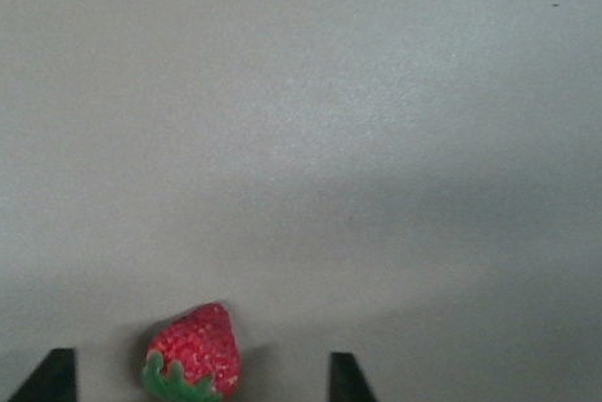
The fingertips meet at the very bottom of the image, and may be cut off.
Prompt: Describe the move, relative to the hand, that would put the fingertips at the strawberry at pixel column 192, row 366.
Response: Left: 0.3 centimeters, up: 0.8 centimeters, back: 0.2 centimeters

